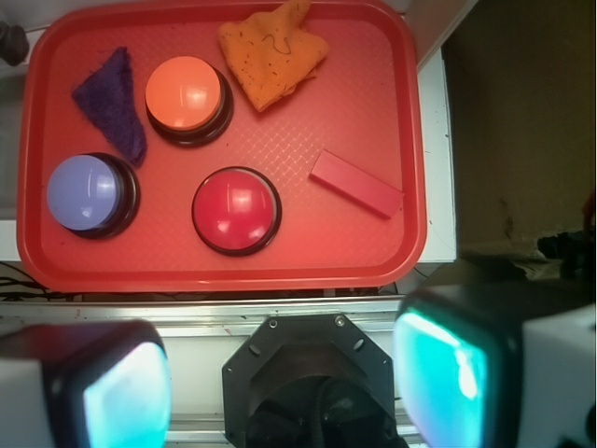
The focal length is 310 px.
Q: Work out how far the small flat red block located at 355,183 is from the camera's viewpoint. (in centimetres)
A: 29.8cm
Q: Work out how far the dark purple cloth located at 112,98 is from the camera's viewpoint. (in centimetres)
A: 30.7cm
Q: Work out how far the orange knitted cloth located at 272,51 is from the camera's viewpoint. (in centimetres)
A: 30.0cm
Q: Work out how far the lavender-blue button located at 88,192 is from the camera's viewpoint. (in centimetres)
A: 28.5cm
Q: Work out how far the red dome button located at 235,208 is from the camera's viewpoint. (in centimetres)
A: 28.8cm
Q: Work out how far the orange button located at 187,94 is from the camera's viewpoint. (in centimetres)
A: 28.7cm
